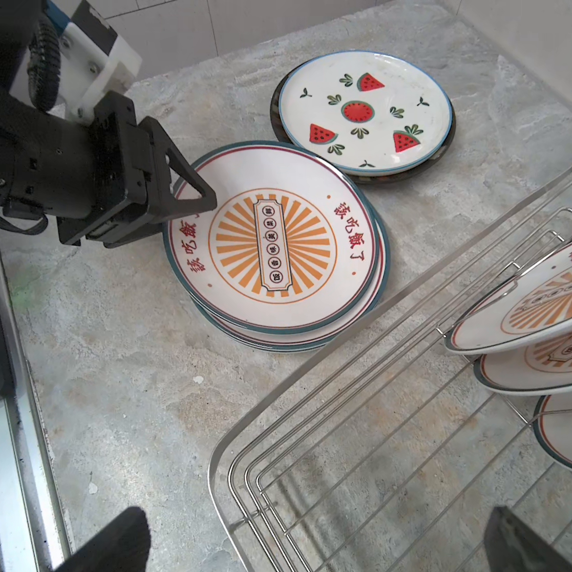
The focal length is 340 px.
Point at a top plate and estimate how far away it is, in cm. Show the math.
Position in the image: (364, 107)
Edge pixels: (295, 70), (436, 151)
Size in the image = √((436 - 295)² + (151 - 70)²) = 163 px
Actual size ≈ 20.9 cm
Distance = focal length · actual size / size in the image = 340 · 20.9 / 163 = 43.6 cm
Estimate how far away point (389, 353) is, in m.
0.321
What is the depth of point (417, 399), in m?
0.305
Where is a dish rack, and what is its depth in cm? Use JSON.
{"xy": [364, 470], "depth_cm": 28.1}
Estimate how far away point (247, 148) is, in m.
0.356
